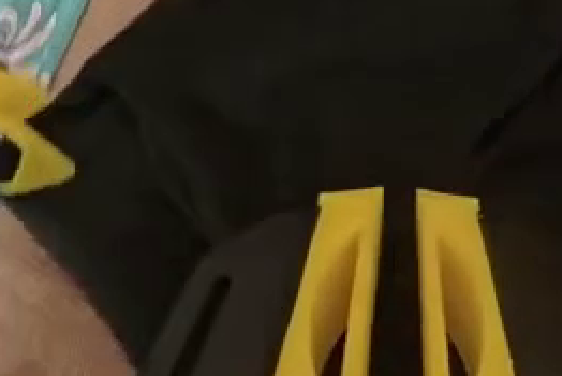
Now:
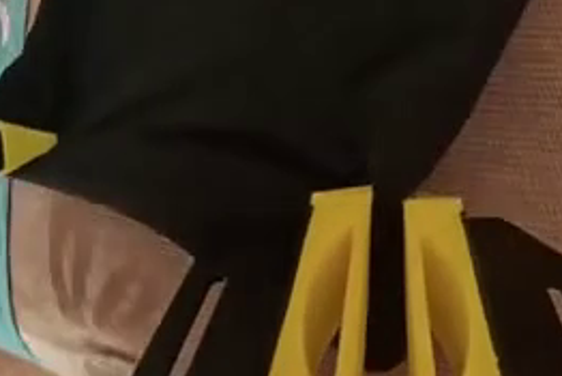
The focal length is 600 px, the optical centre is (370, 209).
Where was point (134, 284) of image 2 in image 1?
out of view
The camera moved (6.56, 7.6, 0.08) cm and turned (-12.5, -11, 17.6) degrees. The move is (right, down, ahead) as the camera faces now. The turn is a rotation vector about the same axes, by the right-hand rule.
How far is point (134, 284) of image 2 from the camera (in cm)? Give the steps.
In image 1: out of view, so can't triangulate
Depth by eye ≈ 26.6 cm
